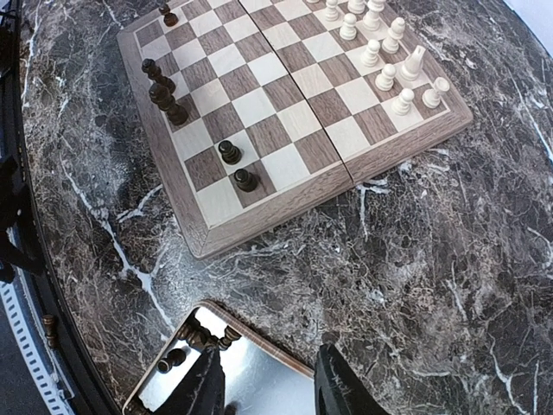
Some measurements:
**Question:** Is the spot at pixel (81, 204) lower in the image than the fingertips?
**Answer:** No.

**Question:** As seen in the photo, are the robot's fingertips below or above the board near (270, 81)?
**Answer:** Below.

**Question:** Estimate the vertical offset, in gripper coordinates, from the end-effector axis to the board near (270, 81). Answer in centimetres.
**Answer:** 8.2 cm up.

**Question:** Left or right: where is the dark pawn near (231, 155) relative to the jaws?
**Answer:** Left.

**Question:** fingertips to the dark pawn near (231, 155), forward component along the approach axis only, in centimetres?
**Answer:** Approx. 16.1 cm.

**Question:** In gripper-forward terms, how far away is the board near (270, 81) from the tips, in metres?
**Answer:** Approx. 0.210 m.

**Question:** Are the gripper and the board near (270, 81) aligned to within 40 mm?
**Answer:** No.

